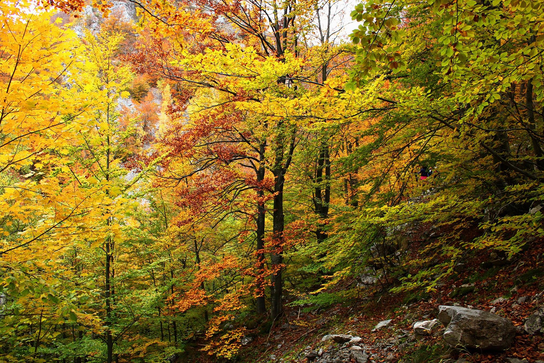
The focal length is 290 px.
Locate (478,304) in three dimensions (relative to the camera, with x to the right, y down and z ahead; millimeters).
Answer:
(2942, 1747, 4191)

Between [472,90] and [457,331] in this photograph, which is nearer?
[472,90]

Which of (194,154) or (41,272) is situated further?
(194,154)

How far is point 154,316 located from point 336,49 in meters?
10.6

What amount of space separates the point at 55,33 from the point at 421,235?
8861 millimetres

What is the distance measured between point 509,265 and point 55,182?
6873 mm

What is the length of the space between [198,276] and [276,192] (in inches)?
132

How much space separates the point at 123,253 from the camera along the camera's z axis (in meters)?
11.1

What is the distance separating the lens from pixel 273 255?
31.1 feet

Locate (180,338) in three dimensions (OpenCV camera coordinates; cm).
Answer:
(-356, 609, 1145)

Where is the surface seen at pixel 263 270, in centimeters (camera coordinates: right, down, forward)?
(-25, 259, 861)

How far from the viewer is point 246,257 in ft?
35.3

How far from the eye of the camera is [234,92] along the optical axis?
8.47 meters

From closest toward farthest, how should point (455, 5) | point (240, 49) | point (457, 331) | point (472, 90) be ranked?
point (455, 5) < point (472, 90) < point (457, 331) < point (240, 49)

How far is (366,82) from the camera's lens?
213cm

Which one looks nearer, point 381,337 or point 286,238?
point 381,337

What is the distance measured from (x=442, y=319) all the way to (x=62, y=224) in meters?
4.84

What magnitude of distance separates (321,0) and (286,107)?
766cm

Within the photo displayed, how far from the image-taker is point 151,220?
12.5 metres

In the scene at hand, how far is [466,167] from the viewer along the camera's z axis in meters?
4.77

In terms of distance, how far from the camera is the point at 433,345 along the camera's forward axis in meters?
3.67

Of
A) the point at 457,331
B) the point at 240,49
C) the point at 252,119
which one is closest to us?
the point at 457,331

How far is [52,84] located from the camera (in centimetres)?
366
